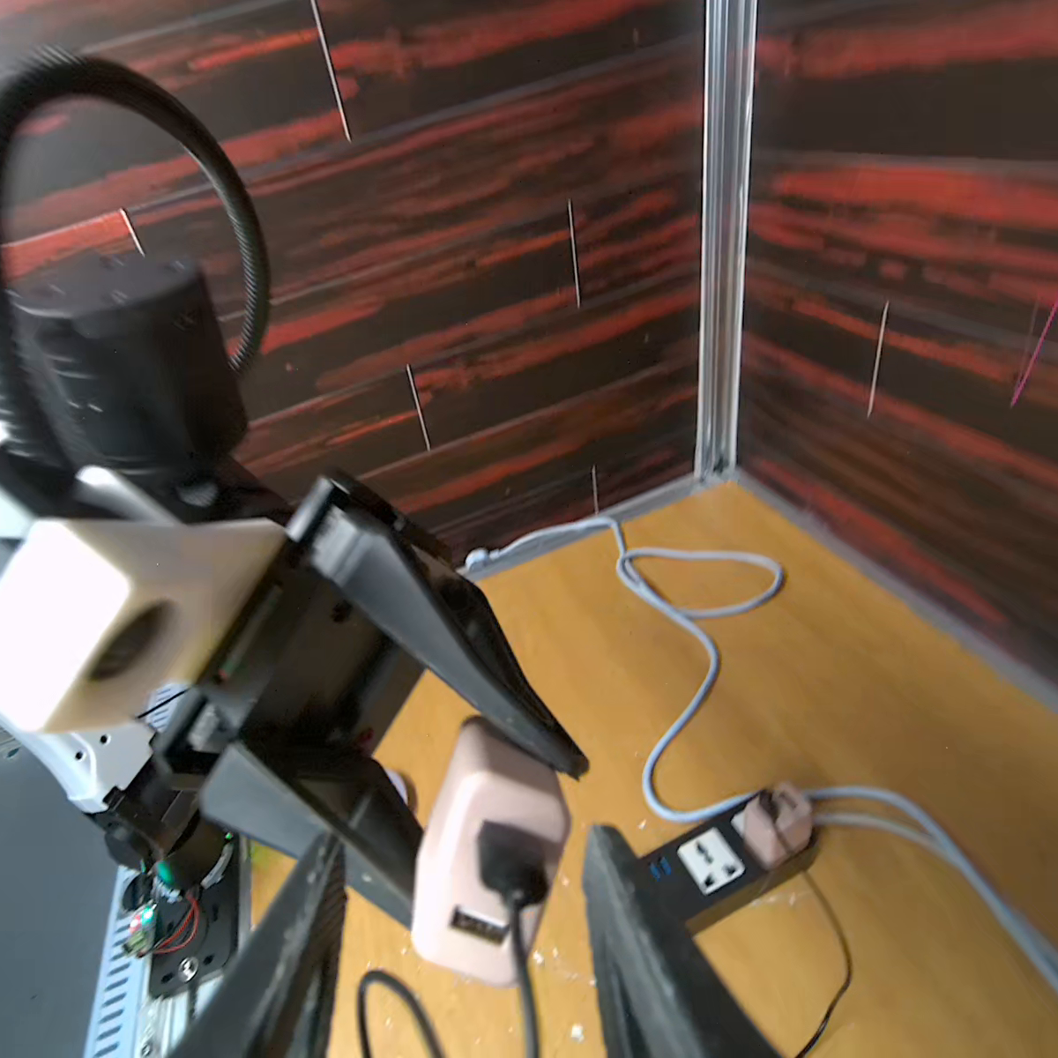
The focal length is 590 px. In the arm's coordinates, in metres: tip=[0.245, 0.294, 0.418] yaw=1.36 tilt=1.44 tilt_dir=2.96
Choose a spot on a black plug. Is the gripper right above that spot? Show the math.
Black plug: pixel (509, 866)
Going straight down, the gripper lands at: (500, 987)
Error right in the picture ≈ 0.005 m
Error up in the picture ≈ 0.014 m
Picture right, in the arm's axes = (cos(yaw), sin(yaw)) = (cos(1.36), sin(1.36)) = (0.209, 0.978)
Picture up, in the arm's axes = (-sin(yaw), cos(yaw)) = (-0.978, 0.209)
Move = error right × picture right + error up × picture up = 0.005 × (0.209, 0.978) + 0.014 × (-0.978, 0.209) = (-0.013, 0.008) m
New position = tip + move = (0.245, 0.294) + (-0.013, 0.008) = (0.232, 0.302) m
Distance to move = √((-0.013)² + 0.008²) = 0.015 m
Lined up (within 0.02 m)? 0.015 < 0.02, so yes
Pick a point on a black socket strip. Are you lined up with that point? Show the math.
Black socket strip: pixel (728, 862)
Going straight down, the gripper lands at: (500, 987)
Error right in the picture ≈ 0.127 m
Error up in the picture ≈ 0.183 m
Picture right, in the arm's axes = (cos(yaw), sin(yaw)) = (cos(1.36), sin(1.36)) = (0.209, 0.978)
Picture up, in the arm's axes = (-sin(yaw), cos(yaw)) = (-0.978, 0.209)
Move = error right × picture right + error up × picture up = 0.127 × (0.209, 0.978) + 0.183 × (-0.978, 0.209) = (-0.152, 0.162) m
New position = tip + move = (0.245, 0.294) + (-0.152, 0.162) = (0.093, 0.456) m
Distance to move = √((-0.152)² + 0.162²) = 0.222 m
Lined up (within 0.02 m)? 0.222 ≥ 0.02, so no
